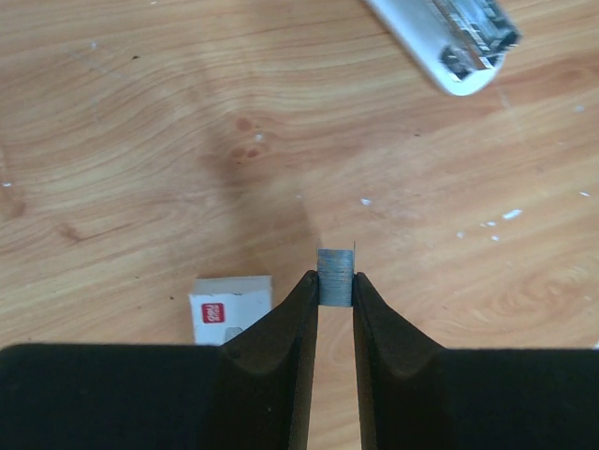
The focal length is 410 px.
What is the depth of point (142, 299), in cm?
16.6
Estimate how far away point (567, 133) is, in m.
0.180
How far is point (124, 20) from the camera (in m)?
0.138
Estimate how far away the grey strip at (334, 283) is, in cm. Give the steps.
True span: about 2.0 cm
Edge pixels: (333, 306), (336, 250)
Span in the image = sqrt((336 - 333)^2 + (306 - 250)^2) = 56 px
Depth = focal length * true span / span in the image = 410 * 2.0 / 56 = 14.6 cm
